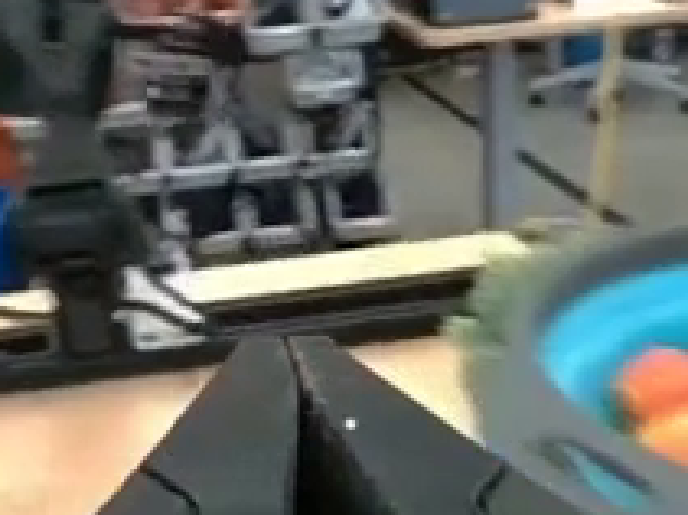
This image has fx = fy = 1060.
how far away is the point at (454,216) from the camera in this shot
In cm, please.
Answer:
322.8 cm
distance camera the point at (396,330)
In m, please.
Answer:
0.812 m
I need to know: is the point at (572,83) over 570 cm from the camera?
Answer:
no
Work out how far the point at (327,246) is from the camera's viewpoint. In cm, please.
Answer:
251.5 cm
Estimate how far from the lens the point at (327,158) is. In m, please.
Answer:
2.451 m
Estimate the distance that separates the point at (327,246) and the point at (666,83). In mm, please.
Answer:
2515 mm
